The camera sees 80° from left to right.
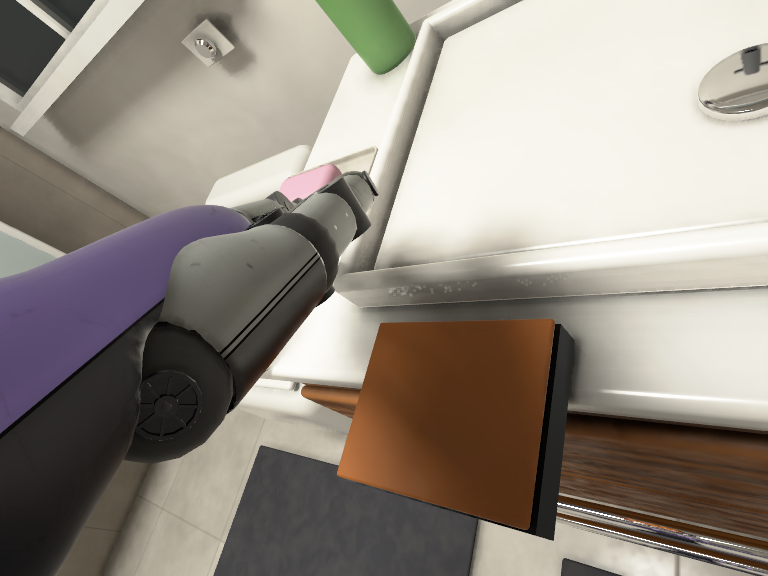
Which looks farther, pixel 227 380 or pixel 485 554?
pixel 485 554

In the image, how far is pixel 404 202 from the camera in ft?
1.462

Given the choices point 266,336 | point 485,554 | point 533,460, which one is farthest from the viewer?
point 485,554

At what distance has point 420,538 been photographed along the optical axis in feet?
3.755

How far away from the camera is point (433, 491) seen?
27.1 centimetres

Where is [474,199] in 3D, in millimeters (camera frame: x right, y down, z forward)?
(76, -75, 388)

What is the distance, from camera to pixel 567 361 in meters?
0.290

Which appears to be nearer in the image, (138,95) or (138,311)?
(138,311)

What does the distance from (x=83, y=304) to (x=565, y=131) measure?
355 millimetres

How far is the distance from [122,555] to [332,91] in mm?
2003

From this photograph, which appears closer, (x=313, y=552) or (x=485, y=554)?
(x=485, y=554)

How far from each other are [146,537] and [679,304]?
86.28 inches

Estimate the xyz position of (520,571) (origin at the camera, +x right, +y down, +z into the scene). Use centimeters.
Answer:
(29.4, 61.1, 99.3)

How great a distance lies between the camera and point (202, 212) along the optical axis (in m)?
0.180

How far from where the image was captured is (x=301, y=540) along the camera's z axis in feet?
4.472

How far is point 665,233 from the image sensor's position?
275 millimetres

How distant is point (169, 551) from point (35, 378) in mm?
2052

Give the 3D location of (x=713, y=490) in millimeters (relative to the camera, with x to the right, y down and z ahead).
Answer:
(302, 186, 422)

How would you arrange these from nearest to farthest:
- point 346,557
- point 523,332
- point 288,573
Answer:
point 523,332 < point 346,557 < point 288,573

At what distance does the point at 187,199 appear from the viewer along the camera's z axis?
190.3 cm

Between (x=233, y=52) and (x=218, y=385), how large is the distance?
1.222 metres

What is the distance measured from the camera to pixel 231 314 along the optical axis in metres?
0.134

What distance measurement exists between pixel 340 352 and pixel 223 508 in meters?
1.528
